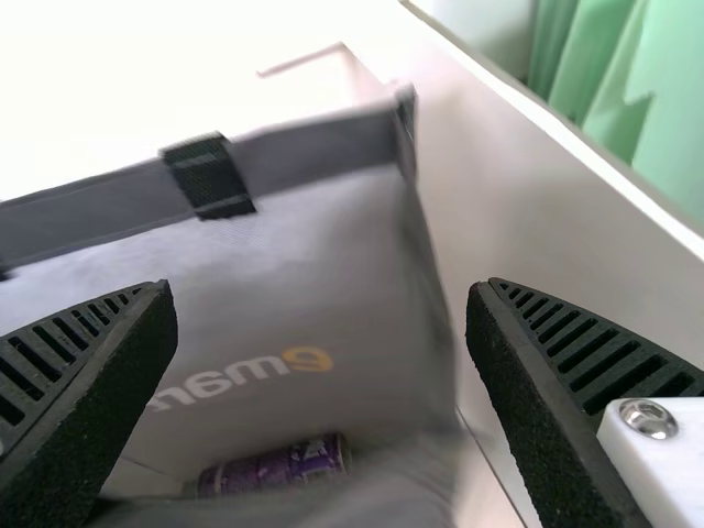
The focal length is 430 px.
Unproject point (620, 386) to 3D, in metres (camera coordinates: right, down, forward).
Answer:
(0.046, 0.021, 0.073)

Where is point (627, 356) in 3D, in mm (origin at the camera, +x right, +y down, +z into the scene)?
(49, 17, 77)

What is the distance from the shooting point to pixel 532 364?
0.08 meters

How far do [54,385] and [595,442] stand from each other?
8.7cm

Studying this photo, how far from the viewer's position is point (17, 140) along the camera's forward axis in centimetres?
27.9

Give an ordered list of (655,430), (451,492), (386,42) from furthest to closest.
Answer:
(451,492) → (386,42) → (655,430)

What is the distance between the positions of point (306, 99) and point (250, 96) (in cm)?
4.4

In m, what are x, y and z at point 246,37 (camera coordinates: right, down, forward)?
(-0.070, -0.149, 0.283)

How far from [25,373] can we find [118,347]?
1.5cm

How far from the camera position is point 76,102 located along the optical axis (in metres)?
0.28

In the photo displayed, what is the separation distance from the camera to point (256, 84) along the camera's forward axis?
12.26 inches

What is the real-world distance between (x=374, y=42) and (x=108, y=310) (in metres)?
0.24

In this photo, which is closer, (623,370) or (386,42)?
(623,370)

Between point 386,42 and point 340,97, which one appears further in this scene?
point 340,97

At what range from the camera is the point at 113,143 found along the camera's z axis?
30.3 cm

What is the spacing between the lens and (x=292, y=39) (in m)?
0.29

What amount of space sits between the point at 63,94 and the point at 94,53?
0.03 meters

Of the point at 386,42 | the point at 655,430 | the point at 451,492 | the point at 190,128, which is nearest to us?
the point at 655,430

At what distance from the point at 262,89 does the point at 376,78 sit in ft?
0.28

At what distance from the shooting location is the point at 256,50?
0.29 meters

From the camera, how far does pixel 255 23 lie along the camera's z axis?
0.909 ft

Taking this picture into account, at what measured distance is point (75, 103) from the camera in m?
0.28

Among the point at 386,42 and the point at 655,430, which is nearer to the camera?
the point at 655,430
